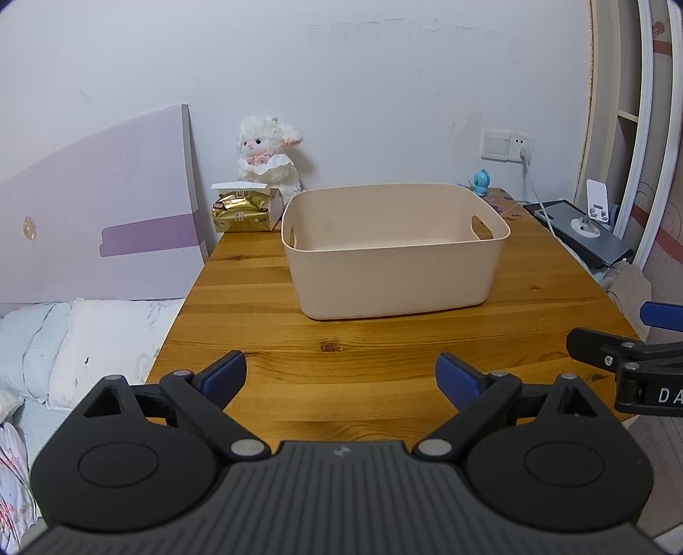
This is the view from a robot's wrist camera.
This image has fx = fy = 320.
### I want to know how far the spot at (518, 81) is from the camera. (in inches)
25.7 inches

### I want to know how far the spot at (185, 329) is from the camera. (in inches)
16.5 inches

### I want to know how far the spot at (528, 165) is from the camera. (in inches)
31.4 inches

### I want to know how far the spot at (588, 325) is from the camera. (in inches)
14.8 inches

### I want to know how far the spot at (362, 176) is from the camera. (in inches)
32.5 inches

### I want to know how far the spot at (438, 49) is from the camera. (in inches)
24.4 inches

